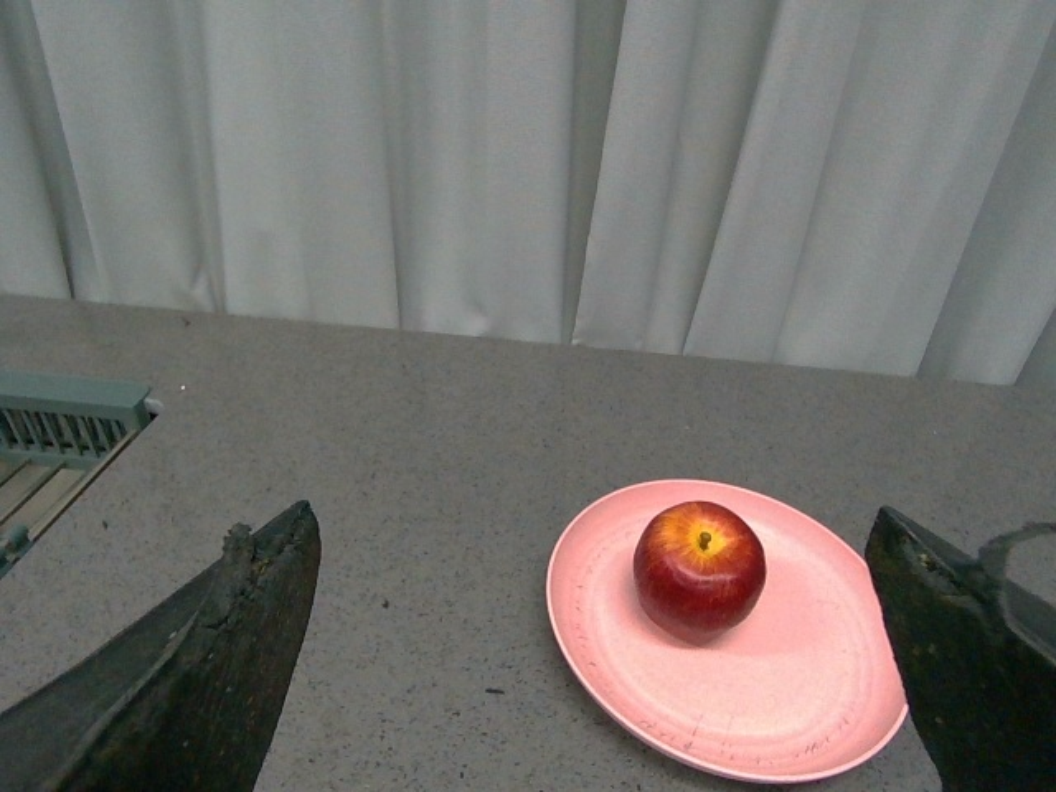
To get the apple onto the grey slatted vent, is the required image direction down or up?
up

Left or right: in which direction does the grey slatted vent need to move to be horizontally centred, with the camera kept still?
right

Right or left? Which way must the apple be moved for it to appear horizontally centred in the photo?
left

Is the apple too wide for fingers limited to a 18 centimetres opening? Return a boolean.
False

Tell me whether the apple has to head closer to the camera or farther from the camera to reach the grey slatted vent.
farther

